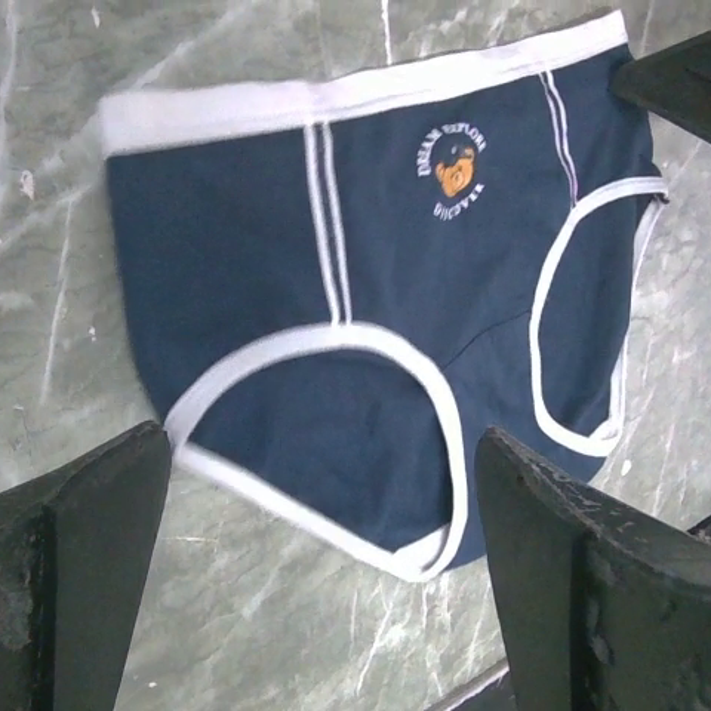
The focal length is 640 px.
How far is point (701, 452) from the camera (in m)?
0.45
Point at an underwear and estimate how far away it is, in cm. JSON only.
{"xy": [384, 221], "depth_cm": 25.2}
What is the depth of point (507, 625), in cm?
11.9
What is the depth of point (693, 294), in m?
0.41
